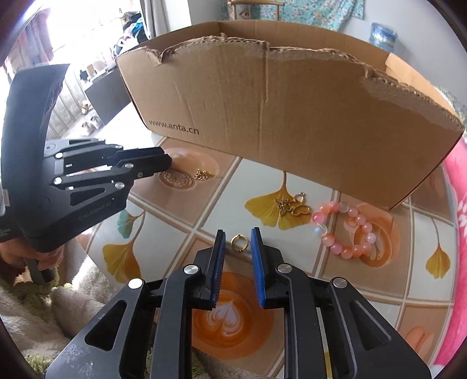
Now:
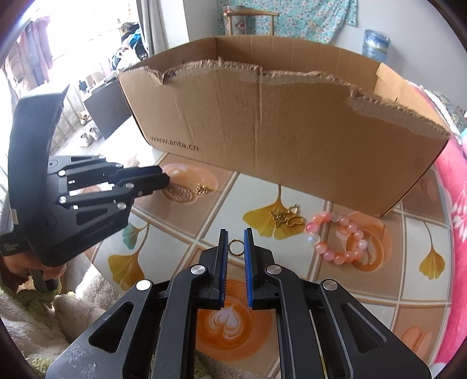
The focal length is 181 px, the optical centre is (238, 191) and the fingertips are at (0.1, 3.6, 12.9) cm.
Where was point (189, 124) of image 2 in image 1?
[189, 106]
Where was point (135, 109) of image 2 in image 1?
[134, 92]
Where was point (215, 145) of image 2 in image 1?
[216, 128]
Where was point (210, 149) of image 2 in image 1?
[212, 132]
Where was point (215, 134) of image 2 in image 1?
[217, 116]
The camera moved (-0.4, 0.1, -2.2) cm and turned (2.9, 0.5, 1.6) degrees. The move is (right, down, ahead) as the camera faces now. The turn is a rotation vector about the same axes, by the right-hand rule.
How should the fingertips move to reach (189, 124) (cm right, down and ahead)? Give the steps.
Match in image 1: (189, 106)
Lens distortion: too large to triangulate
Estimated depth ≈ 15.3 cm
Right of the camera ≈ -4.4 cm
Down from the camera ≈ -6.1 cm
Offset = (right, down, depth) - fingertips = (-4.4, -6.1, 15.3) - (0.1, 3.6, 12.9) = (-4.5, -9.7, 2.4) cm
Between the fingers? no
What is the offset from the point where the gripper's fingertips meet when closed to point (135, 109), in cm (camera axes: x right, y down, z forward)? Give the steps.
Match in image 1: (134, 92)
Lens distortion: too large to triangulate
Estimated depth ≈ 15.9 cm
Right of the camera ≈ -11.2 cm
Down from the camera ≈ -9.0 cm
Offset = (right, down, depth) - fingertips = (-11.2, -9.0, 15.9) - (0.1, 3.6, 12.9) = (-11.3, -12.6, 3.0) cm
Between the fingers? no
